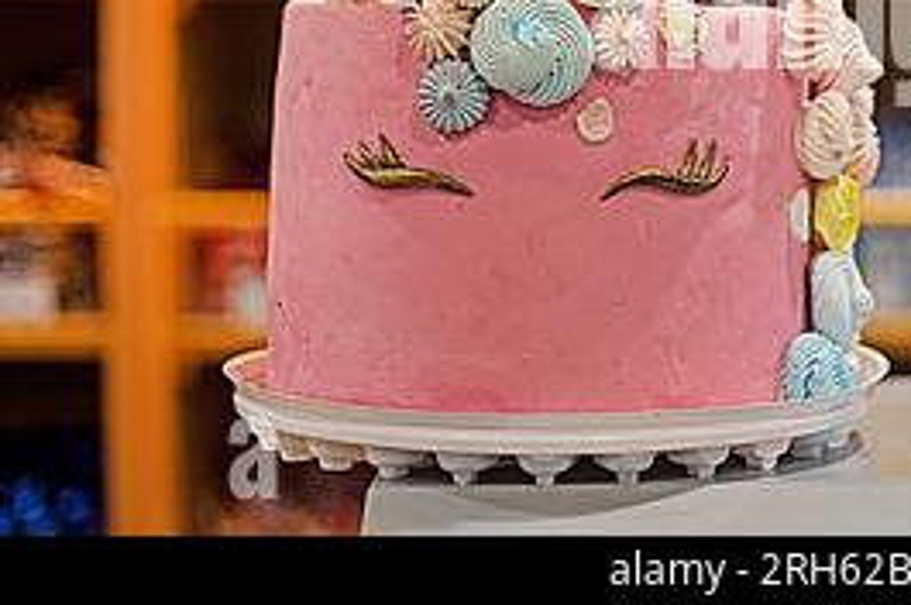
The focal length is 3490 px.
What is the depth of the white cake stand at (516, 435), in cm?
110.2
